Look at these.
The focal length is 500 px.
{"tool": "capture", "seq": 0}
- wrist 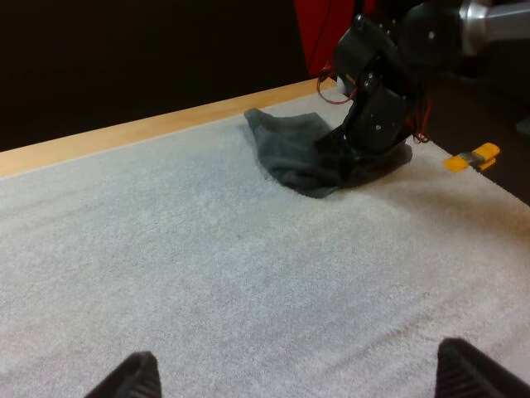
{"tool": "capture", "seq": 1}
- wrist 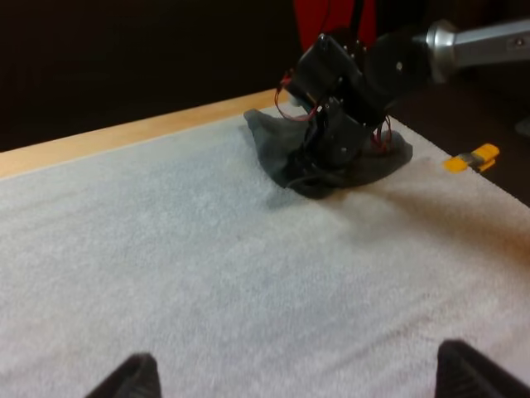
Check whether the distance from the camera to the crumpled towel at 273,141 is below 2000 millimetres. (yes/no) yes
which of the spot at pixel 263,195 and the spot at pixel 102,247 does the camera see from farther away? the spot at pixel 263,195
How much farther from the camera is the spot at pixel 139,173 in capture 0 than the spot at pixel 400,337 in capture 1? 160 millimetres
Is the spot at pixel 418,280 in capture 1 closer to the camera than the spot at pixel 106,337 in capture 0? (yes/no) no
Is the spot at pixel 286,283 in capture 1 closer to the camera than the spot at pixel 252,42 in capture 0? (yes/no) yes
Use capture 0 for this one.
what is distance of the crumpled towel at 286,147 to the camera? 713 millimetres
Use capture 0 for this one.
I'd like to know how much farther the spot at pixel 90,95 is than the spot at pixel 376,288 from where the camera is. 368 millimetres
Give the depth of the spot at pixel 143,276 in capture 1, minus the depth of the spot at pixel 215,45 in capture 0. -485 millimetres
